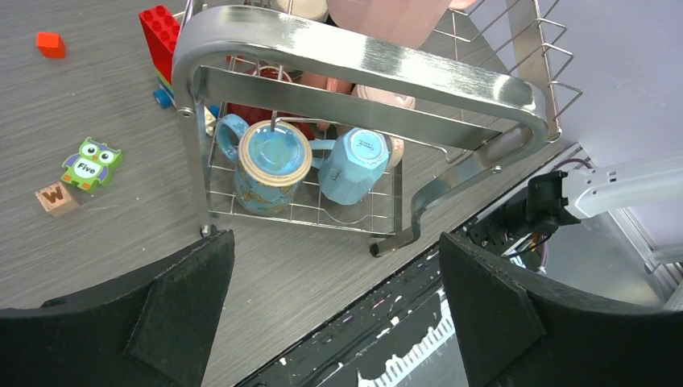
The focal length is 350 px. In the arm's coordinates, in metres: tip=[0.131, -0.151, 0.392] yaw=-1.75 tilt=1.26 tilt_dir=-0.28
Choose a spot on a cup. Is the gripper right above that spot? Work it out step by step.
Cup: at (271, 157)
Where the gripper would land: (258, 301)
Offset right in the image ≈ -0.013 m, after correcting for the viewing angle (in raw pixels, the point is right of the landing spot)
Offset up in the image ≈ 0.142 m
Image right, in the arm's axes = (cos(yaw), sin(yaw)) = (cos(-1.75), sin(-1.75)) = (-0.178, -0.984)
Image up, in the arm's axes = (-sin(yaw), cos(yaw)) = (0.984, -0.178)
Move = offset right × image right + offset up × image up = -0.013 × (-0.178, -0.984) + 0.142 × (0.984, -0.178) = (0.142, -0.012) m
New position = tip + move = (0.131, -0.151) + (0.142, -0.012) = (0.273, -0.163) m
Distance to move = √(0.142² + (-0.012)²) = 0.143 m
Lined up (within 0.02 m)? 0.143 ≥ 0.02, so no
